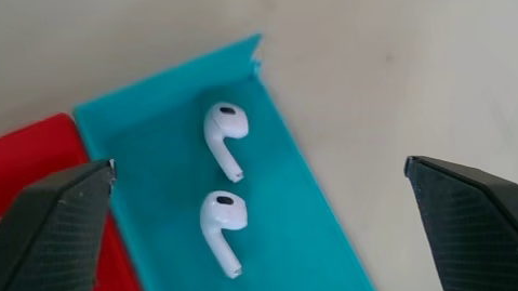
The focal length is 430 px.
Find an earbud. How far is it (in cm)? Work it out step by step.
Location: (224, 212)
Edge pixels: (223, 192), (223, 270)
Size in the image = 270 - 192 = 78 px
True size: about 3.2 cm
Distance = focal length * true size / size in the image = 430 * 3.2 / 78 = 17.6 cm
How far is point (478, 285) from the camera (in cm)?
7.4
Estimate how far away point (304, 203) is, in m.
0.19
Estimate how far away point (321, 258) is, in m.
0.18
